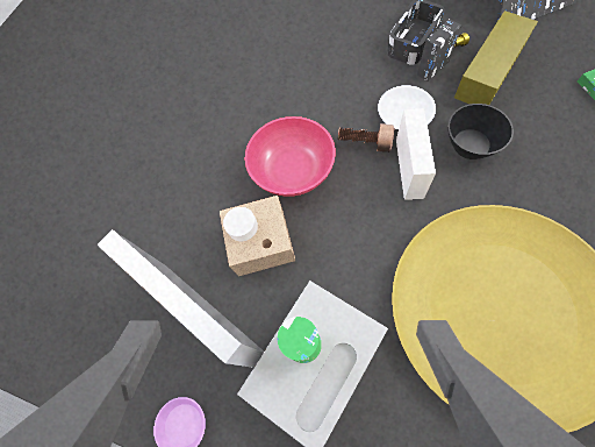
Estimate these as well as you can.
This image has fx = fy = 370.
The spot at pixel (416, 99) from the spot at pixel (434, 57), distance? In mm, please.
60 mm
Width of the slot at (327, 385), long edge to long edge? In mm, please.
28 mm
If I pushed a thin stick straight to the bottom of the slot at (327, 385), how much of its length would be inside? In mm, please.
8 mm
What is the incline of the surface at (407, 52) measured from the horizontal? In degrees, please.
90 degrees
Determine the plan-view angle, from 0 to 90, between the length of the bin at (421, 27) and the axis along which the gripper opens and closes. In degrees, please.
57 degrees
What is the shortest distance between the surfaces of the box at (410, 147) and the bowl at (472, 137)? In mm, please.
36 mm
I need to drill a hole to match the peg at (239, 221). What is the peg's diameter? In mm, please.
38 mm
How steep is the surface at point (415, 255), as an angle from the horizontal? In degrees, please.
23 degrees
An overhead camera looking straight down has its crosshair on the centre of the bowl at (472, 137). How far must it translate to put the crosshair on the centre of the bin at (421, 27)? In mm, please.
216 mm
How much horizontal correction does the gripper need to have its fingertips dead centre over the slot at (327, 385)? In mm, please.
22 mm
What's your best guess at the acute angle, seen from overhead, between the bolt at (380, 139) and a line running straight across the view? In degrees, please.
11 degrees
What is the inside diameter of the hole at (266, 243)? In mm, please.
13 mm
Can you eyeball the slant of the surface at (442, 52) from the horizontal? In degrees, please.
89 degrees
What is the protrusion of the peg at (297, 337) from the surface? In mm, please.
65 mm
